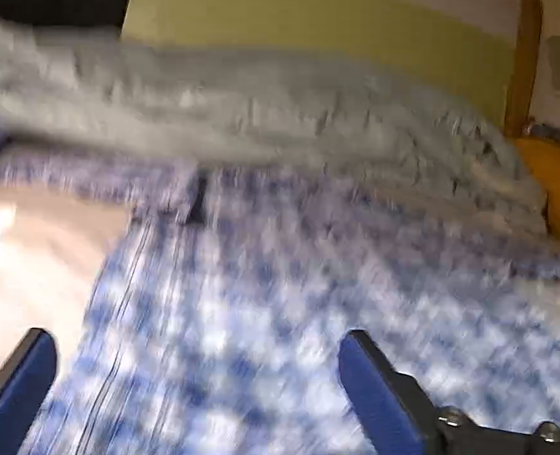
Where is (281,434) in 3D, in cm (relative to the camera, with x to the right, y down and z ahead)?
(0.7, 13.9, 24.1)

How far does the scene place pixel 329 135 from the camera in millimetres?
912

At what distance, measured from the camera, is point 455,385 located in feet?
0.981

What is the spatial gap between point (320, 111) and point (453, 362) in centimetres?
71.2

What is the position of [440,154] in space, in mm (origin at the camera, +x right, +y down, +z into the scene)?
(472, -202, 1057)

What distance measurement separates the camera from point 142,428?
0.697 feet

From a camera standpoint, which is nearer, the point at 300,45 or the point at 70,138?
the point at 70,138

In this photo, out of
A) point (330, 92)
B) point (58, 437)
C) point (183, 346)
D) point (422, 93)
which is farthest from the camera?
point (422, 93)

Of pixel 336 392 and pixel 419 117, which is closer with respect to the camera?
pixel 336 392

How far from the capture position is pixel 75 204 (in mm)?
481

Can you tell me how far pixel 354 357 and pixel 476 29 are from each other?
1604mm

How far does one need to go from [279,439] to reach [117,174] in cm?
48.6

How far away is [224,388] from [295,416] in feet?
0.184

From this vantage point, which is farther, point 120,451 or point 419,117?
point 419,117

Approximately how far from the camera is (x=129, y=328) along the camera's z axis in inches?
11.02

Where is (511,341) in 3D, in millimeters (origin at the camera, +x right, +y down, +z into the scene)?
(301, 139, 422)

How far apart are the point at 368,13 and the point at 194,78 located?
2.188 feet

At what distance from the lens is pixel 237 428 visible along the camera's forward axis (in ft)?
0.779

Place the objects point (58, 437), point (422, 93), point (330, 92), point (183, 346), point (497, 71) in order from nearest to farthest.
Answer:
1. point (58, 437)
2. point (183, 346)
3. point (330, 92)
4. point (422, 93)
5. point (497, 71)

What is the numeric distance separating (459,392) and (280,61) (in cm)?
95.7

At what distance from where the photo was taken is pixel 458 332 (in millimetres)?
423

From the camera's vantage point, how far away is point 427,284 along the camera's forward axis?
519 mm

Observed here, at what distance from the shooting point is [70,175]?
21.22 inches
